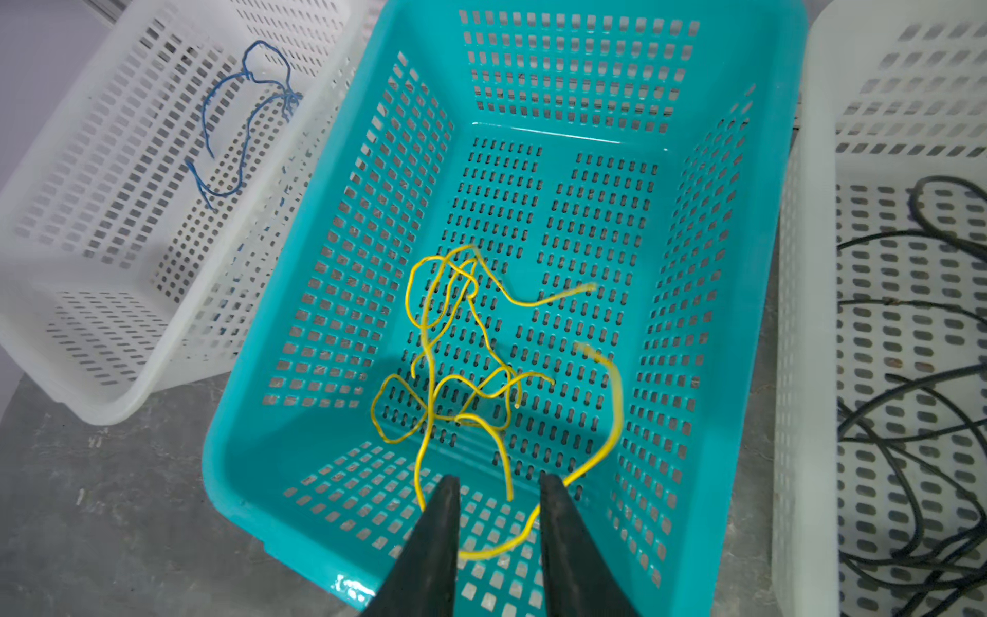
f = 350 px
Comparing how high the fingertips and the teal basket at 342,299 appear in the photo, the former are lower.
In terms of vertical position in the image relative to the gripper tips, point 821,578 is further down.
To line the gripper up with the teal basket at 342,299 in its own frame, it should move 11.1 centimetres left and 2.7 centimetres down.
